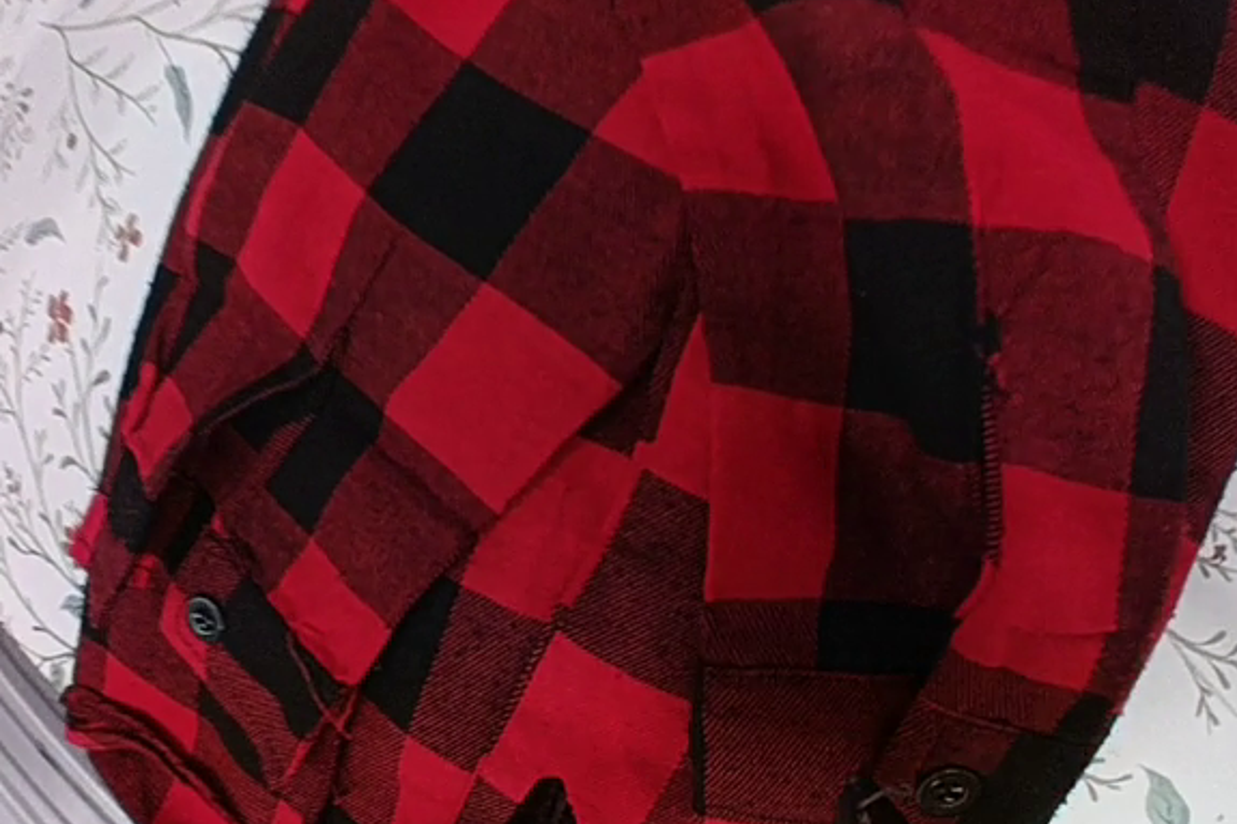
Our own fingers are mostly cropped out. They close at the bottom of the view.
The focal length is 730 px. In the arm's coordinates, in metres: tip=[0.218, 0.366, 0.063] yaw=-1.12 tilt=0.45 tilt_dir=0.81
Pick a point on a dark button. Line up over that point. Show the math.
Dark button: pixel (949, 790)
Going straight down, the gripper lands at: (731, 716)
Error right in the picture: about 0.040 m
Error up in the picture: about -0.015 m
Picture right, in the arm's axes = (cos(yaw), sin(yaw)) = (cos(-1.12), sin(-1.12)) = (0.436, -0.900)
Picture up, in the arm's axes = (-sin(yaw), cos(yaw)) = (0.900, 0.436)
Move = error right * picture right + error up * picture up = 0.040 * (0.436, -0.900) + (-0.015) * (0.900, 0.436) = (0.004, -0.043) m
Goal = tip + move = (0.218, 0.366) + (0.004, -0.043) = (0.222, 0.323) m
Distance to move = sqrt(0.004^2 + (-0.043)^2) = 0.043 m
Lined up to begin with (within 0.02 m)? 0.043 >= 0.02, so no
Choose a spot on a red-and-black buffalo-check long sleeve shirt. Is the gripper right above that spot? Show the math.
Red-and-black buffalo-check long sleeve shirt: pixel (704, 343)
Going straight down, the gripper lands at: (731, 716)
Error right in the picture: about -0.004 m
Error up in the picture: about 0.067 m
Picture right, in the arm's axes = (cos(yaw), sin(yaw)) = (cos(-1.12), sin(-1.12)) = (0.436, -0.900)
Picture up, in the arm's axes = (-sin(yaw), cos(yaw)) = (0.900, 0.436)
Move = error right * picture right + error up * picture up = -0.004 * (0.436, -0.900) + 0.067 * (0.900, 0.436) = (0.059, 0.033) m
Goal = tip + move = (0.218, 0.366) + (0.059, 0.033) = (0.277, 0.399) m
Distance to move = sqrt(0.059^2 + 0.033^2) = 0.068 m
Lined up (within 0.02 m)? 0.068 >= 0.02, so no
